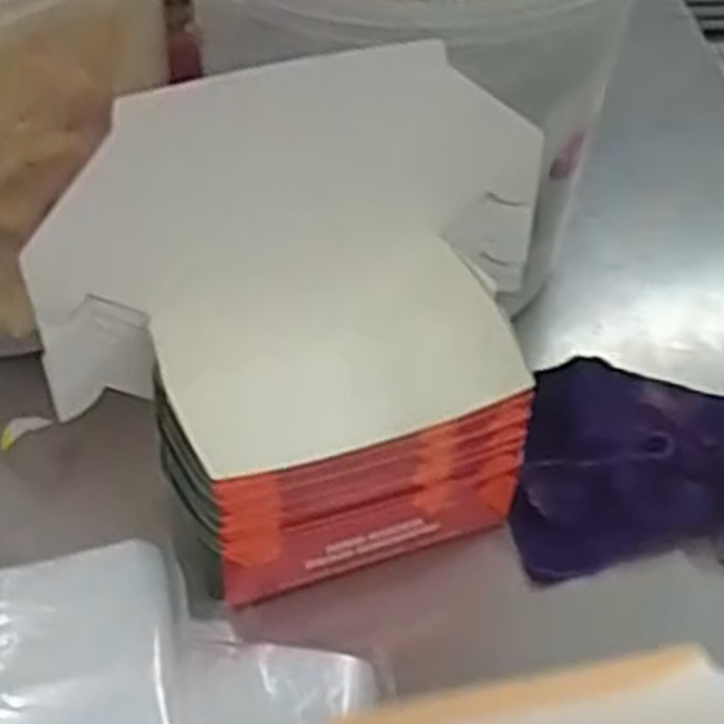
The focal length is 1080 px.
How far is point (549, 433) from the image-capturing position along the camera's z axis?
64.6cm

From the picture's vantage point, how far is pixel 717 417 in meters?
0.682

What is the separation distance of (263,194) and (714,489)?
1.024ft

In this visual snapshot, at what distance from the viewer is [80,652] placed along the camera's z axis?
50.3cm

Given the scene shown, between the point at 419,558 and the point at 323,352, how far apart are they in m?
0.133

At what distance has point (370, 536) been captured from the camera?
598mm

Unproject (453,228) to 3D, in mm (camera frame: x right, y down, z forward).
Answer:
(52, -76, 631)

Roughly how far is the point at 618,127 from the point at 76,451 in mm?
510

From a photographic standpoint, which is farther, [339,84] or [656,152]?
[656,152]

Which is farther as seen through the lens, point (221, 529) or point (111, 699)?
point (221, 529)

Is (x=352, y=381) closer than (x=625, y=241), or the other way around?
(x=352, y=381)

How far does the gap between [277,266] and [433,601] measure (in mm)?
210

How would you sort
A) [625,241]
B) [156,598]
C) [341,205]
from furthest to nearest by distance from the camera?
[625,241] > [341,205] > [156,598]

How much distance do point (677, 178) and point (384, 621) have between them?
0.457 meters

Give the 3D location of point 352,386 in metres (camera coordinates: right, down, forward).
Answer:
(-0.006, 0.015, 0.643)

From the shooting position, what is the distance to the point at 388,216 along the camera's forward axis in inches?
24.27

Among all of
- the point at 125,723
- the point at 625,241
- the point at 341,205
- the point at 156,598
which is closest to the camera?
the point at 125,723

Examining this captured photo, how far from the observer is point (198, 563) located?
59.0 cm

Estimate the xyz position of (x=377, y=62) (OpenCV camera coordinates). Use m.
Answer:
(0.008, -0.154, 0.569)

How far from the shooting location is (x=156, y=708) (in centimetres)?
48.9

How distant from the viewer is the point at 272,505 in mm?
545

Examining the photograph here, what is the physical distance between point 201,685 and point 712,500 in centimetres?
31.9

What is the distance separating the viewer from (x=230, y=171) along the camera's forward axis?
22.40 inches
